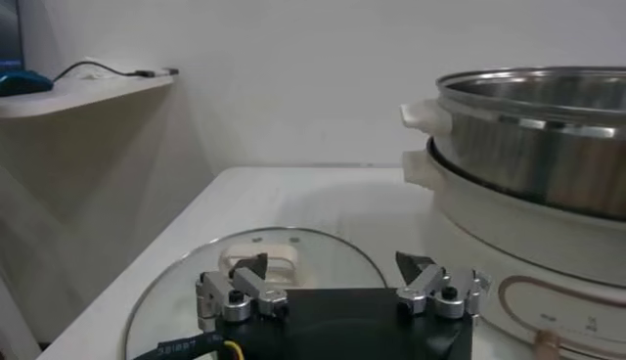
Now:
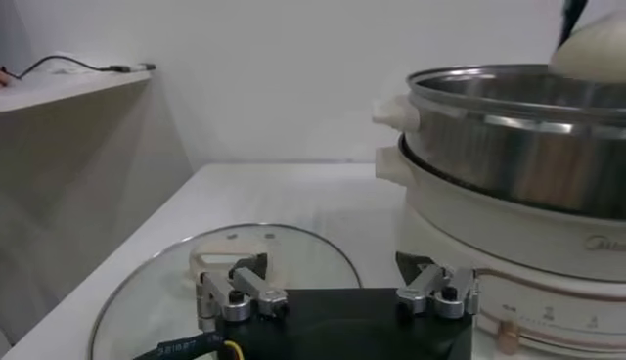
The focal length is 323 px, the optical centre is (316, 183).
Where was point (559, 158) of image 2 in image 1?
[604, 163]
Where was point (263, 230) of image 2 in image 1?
[288, 234]
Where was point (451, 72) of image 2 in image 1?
[481, 76]
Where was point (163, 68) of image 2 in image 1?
[187, 73]
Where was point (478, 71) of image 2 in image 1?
[510, 74]
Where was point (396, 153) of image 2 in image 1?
[425, 157]
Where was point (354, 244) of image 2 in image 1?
[378, 247]
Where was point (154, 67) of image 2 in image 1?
[177, 72]
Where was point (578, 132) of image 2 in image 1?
[622, 136]
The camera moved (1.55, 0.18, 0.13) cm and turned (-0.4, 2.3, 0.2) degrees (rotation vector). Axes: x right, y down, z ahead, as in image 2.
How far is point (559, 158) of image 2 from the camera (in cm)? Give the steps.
In image 1: (604, 163)
Lens distortion: small
Without the rotation = (604, 163) rotated by (0.4, -2.3, -0.2) degrees = (582, 160)
Parallax in x = 582 - 559 = 23 px
Pixels from centre = 582 - 316 = 266 px
Depth = (focal length * move right - pixels from centre * move ahead) / parallax = (323 * 1.55 - 266 * 0.13) / 23 = (500.65 - 34.58) / 23 = 466.07 / 23 = 20.3 cm
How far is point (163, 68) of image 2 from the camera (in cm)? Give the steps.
In image 1: (187, 73)
Lens distortion: small
Without the rotation = (187, 73) rotated by (0.4, -2.3, -0.2) degrees = (171, 69)
Parallax in x = 171 - 163 = 8 px, too small to triangulate
Depth ≈ 66.8 cm
